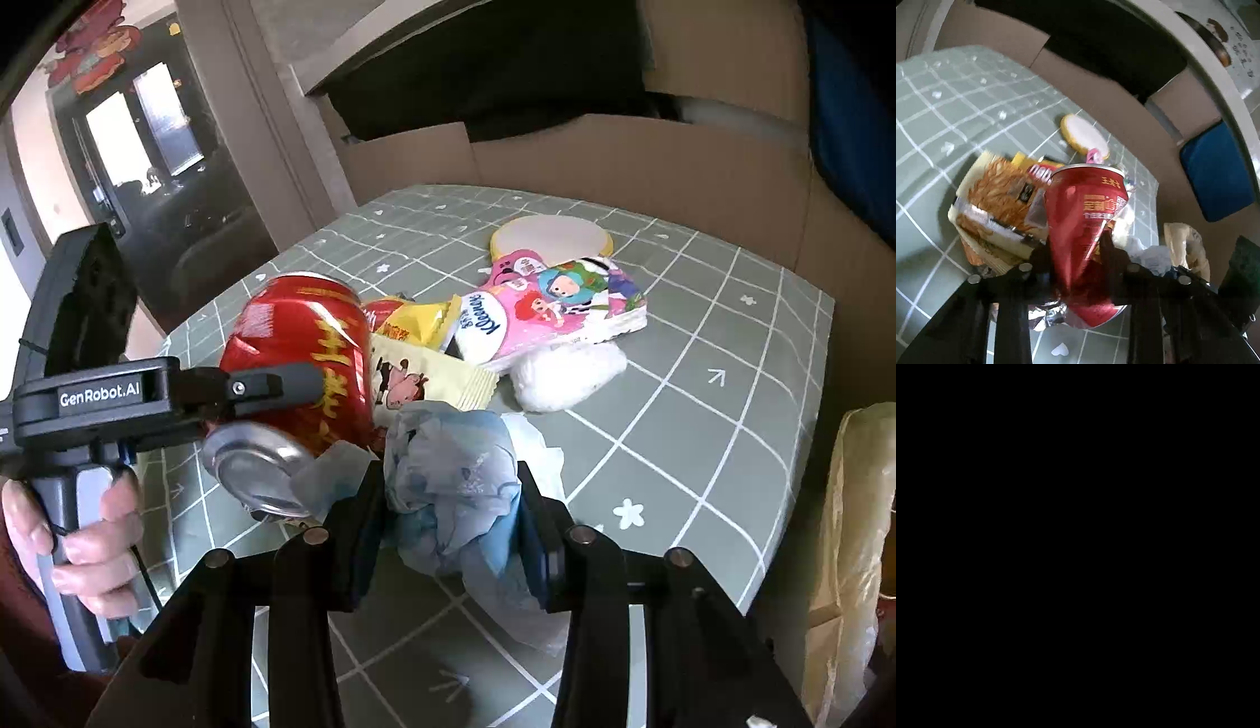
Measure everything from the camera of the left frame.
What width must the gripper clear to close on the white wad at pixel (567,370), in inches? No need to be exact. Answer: I'd say 1 in.
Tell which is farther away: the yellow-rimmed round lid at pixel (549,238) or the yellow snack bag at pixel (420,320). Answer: The farther one is the yellow-rimmed round lid.
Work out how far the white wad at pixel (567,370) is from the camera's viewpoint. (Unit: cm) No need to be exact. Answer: It's about 16 cm away.
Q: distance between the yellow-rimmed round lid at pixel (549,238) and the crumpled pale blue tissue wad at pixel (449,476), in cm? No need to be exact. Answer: They're about 23 cm apart.
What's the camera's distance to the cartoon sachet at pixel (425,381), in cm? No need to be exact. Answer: 16 cm.
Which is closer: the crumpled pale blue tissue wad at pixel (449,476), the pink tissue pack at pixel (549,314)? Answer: The crumpled pale blue tissue wad, I think.
